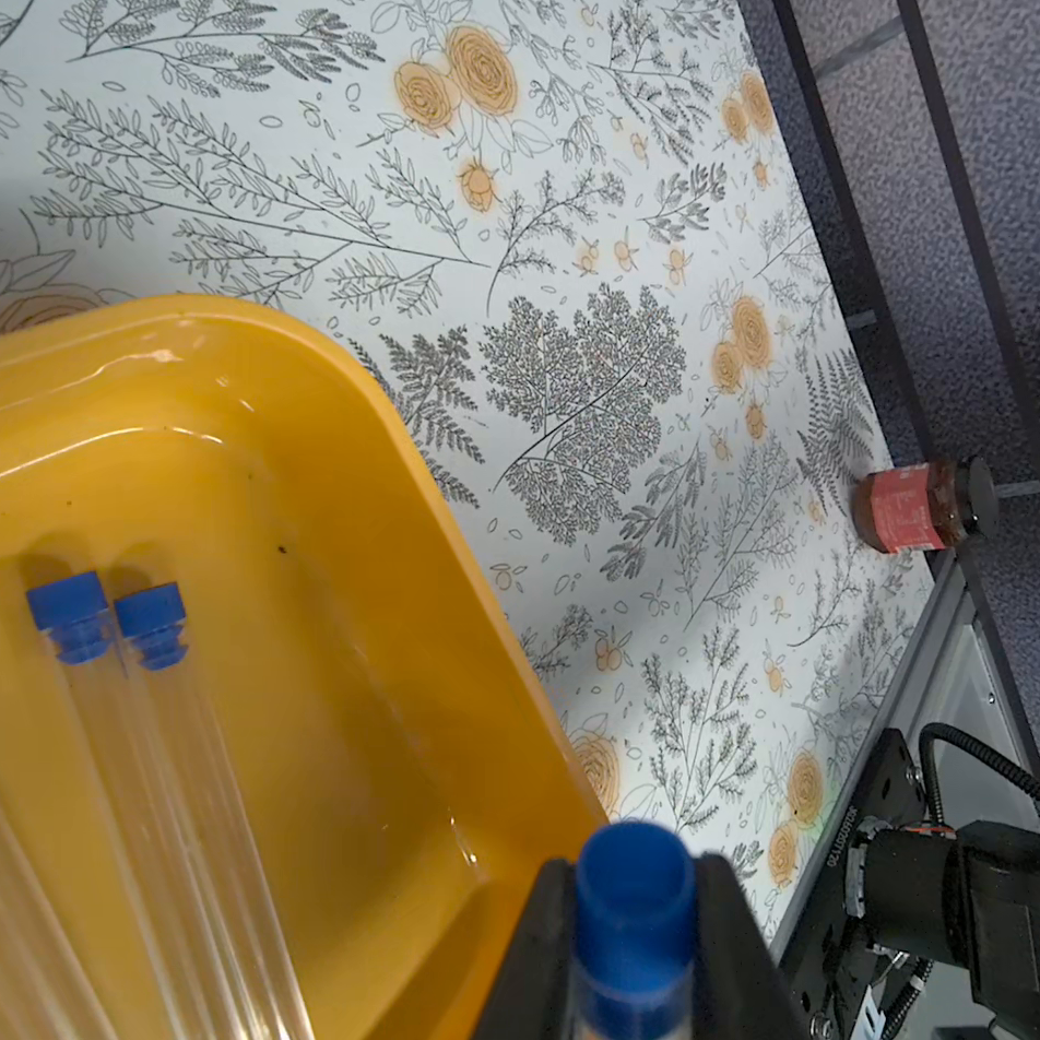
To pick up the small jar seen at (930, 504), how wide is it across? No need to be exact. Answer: 5 cm.
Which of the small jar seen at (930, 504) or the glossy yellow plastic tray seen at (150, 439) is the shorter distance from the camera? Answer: The glossy yellow plastic tray.
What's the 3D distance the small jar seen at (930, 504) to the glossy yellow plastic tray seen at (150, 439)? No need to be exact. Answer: 44 cm.
